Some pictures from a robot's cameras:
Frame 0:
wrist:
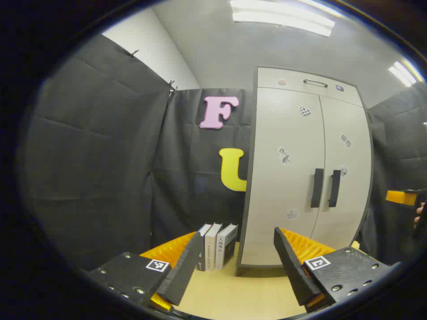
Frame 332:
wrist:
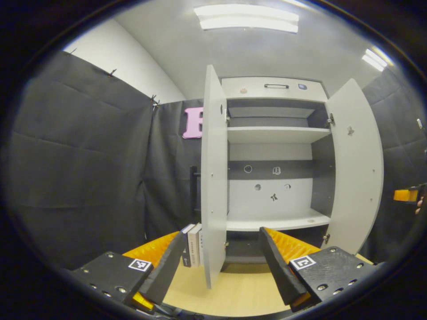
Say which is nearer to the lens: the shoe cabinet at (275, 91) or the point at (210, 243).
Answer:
The point at (210, 243)
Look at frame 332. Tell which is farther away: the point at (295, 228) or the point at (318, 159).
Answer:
The point at (318, 159)
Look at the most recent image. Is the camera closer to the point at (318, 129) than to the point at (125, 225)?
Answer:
Yes
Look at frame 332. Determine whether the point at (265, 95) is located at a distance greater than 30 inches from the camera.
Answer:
No
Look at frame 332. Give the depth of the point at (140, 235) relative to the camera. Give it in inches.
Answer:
About 47.3 inches
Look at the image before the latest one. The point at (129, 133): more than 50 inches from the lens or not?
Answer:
No
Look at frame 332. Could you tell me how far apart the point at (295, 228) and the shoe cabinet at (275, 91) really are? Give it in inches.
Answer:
About 27.7 inches
